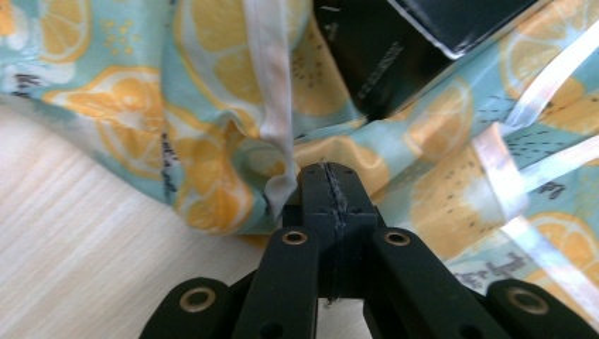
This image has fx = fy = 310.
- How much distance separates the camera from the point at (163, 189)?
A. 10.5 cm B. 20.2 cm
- A.
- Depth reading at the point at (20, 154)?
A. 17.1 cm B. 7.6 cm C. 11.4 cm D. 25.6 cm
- C.
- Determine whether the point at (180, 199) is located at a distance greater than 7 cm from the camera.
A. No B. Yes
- B.
